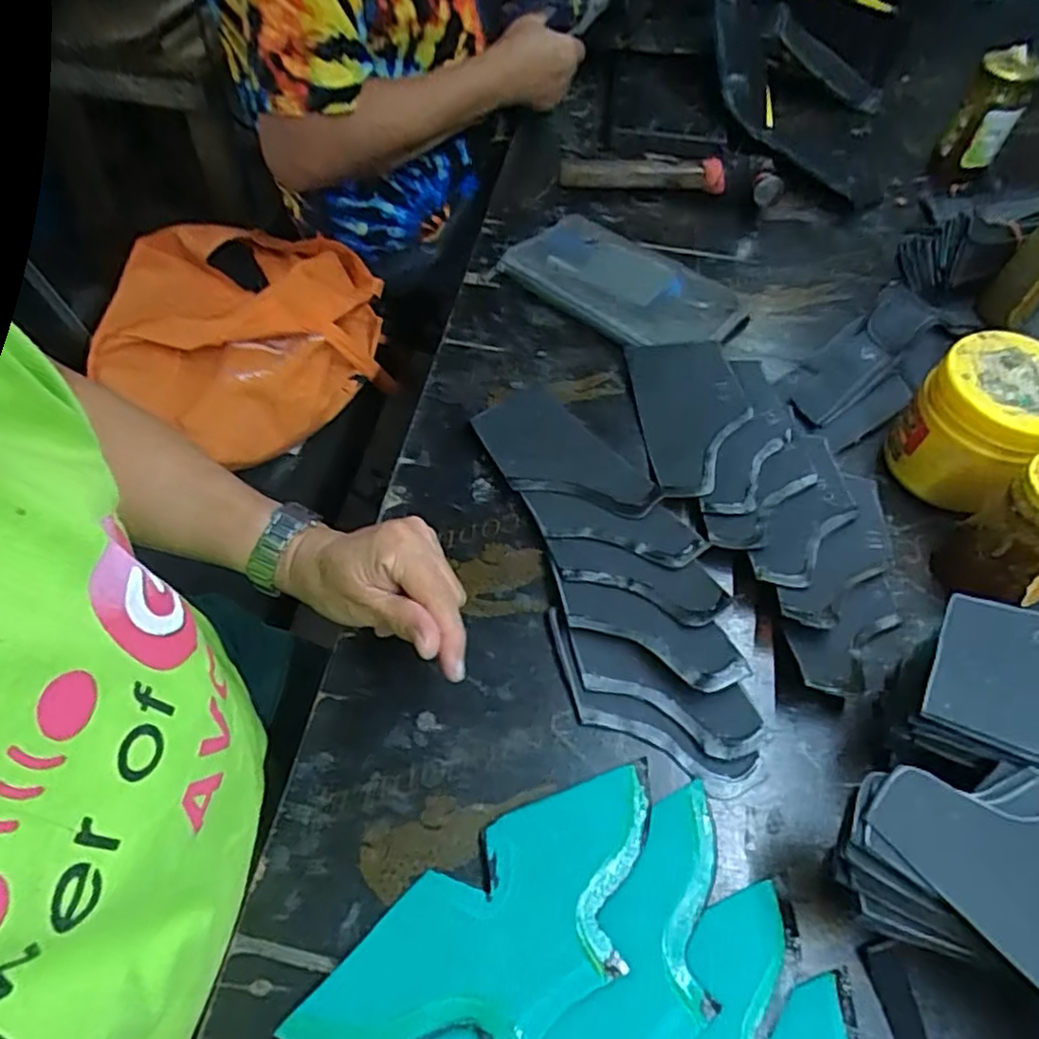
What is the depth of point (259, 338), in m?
0.819
